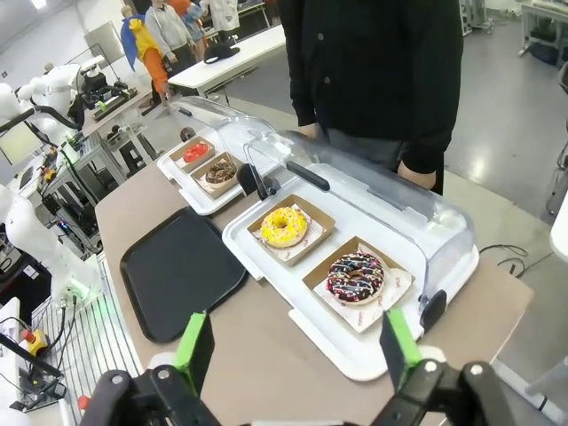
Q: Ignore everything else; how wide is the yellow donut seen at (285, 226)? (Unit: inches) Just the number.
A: 3.4
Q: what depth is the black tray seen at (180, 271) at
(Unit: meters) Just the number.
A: 0.669
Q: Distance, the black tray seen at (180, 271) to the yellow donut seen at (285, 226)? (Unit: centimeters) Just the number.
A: 24.9
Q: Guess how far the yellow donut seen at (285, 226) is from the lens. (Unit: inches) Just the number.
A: 24.2
